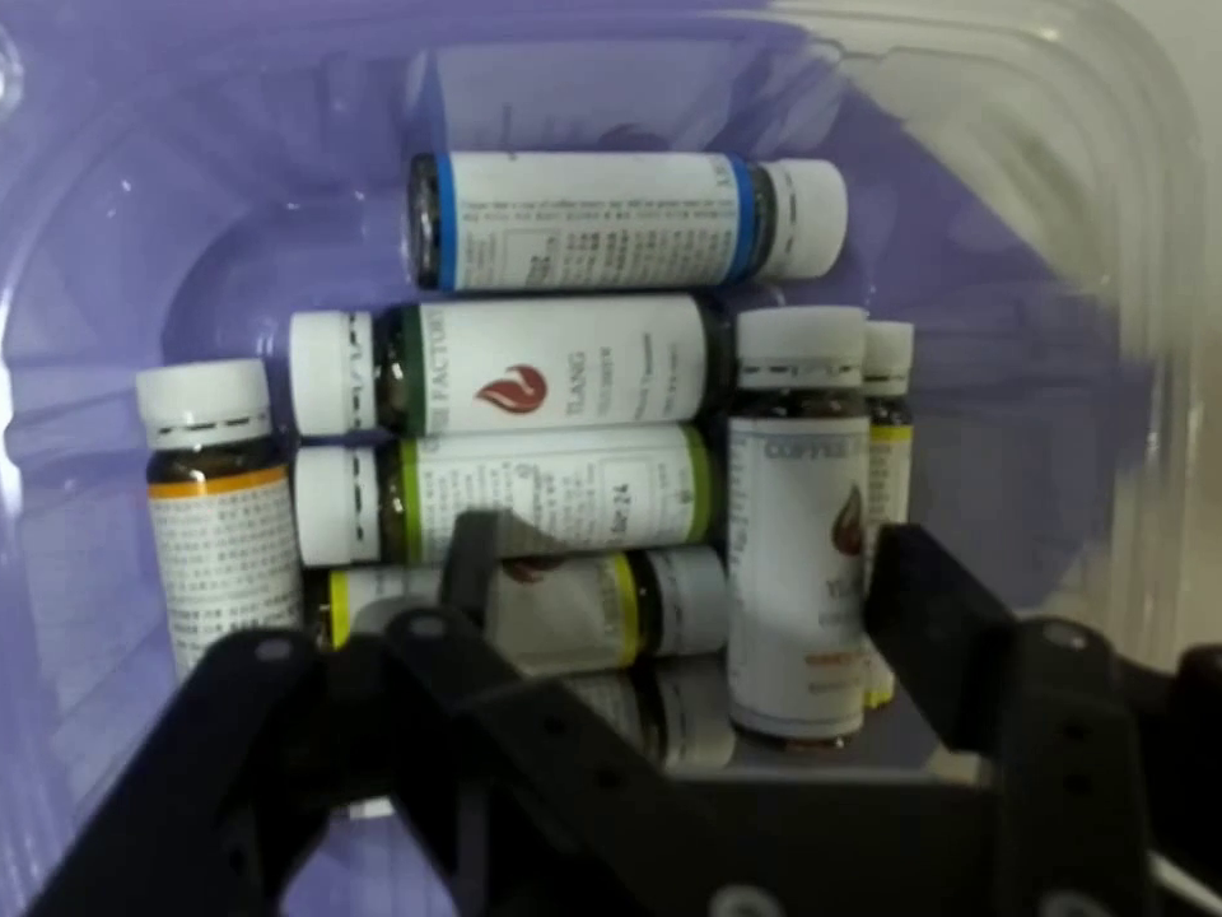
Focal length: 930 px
### Width of the white-capped bottle seen at column 798, row 422 greater than 2 inches? (yes/no)
no

### So how long's the white-capped bottle seen at column 798, row 422, in inches? Just the number.
3.1

### At what distance from the camera does the white-capped bottle seen at column 798, row 422 appear, in inches? Just the number.
6.5

